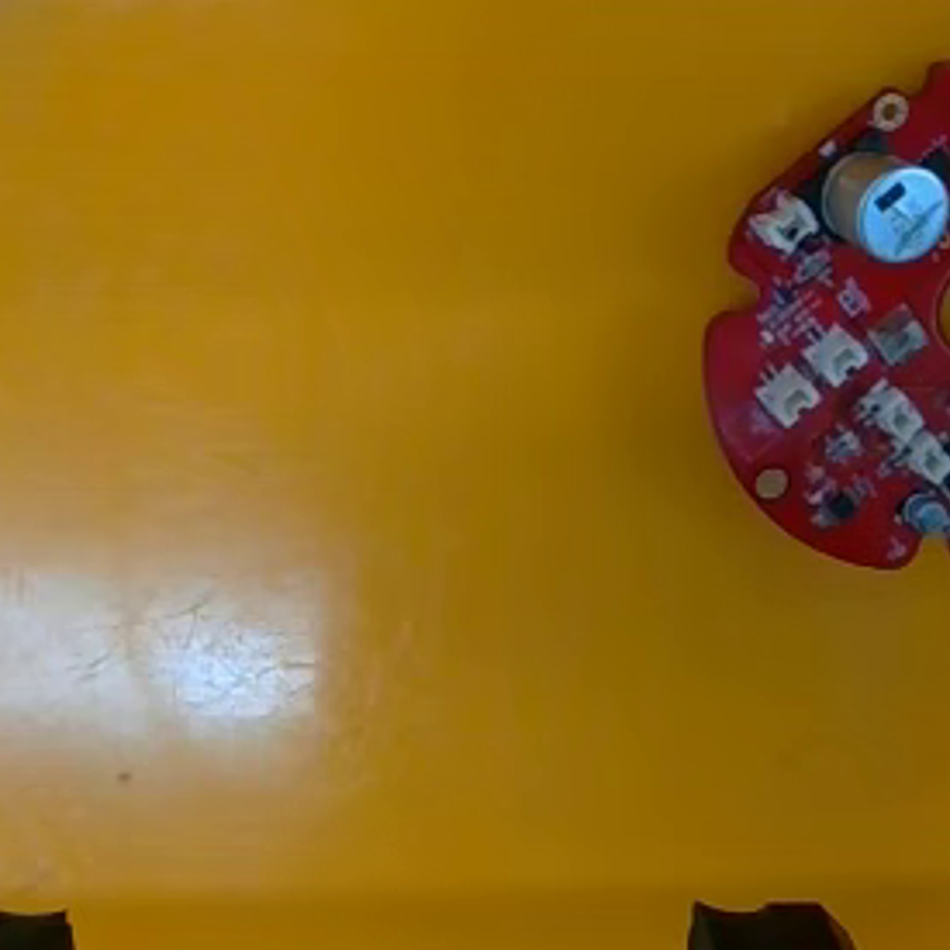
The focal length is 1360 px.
A person stands in front of the camera, facing it. Which of their hands, right or left, is farther from the circuit board at (841, 402)?
(1) right
(2) left
Answer: (1)
Pushing the yellow plastic bin at (184, 63) leftward: does that bring it nearer the image centre?
(1) no
(2) yes
Answer: (1)
